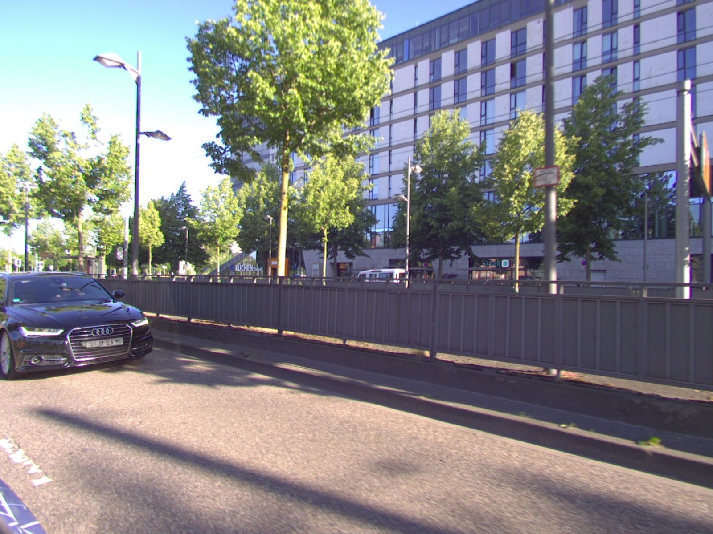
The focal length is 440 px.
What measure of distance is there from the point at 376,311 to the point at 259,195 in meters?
39.1

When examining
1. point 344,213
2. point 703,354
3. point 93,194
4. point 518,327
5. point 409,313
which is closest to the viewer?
point 703,354

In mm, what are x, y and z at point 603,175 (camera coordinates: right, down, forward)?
(13503, -4852, 24665)

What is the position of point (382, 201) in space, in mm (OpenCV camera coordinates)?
(2993, -7396, 52015)

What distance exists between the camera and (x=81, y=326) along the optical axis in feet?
22.4

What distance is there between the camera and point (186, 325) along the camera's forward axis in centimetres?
867

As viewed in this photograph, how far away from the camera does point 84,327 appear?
6909 millimetres

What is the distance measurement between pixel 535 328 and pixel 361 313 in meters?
2.30

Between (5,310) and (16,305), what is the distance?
31 centimetres

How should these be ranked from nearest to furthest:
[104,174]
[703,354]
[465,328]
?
[703,354] → [465,328] → [104,174]

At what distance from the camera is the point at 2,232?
20.8 m

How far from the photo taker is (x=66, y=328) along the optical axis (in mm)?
6795

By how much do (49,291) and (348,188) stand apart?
15185 mm

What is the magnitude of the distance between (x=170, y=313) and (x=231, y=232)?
835 inches

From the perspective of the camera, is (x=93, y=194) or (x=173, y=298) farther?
(x=93, y=194)

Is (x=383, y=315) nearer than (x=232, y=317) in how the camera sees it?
Yes

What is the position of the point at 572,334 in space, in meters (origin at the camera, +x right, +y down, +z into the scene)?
(2.10, 0.64, 4.38)

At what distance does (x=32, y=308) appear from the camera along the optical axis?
6804 millimetres

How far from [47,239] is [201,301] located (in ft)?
189

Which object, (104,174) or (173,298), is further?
(104,174)

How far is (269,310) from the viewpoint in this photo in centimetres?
740

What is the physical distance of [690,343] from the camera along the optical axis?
379cm

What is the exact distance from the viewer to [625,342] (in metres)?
4.07
